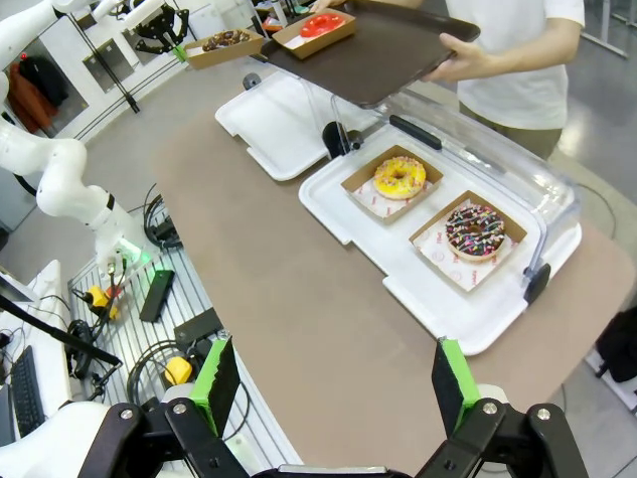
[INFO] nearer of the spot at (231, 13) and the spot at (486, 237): the spot at (486, 237)
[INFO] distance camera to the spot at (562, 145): 1637 mm
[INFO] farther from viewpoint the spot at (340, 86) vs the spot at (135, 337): the spot at (135, 337)
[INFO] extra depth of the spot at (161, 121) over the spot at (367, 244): 2488 mm
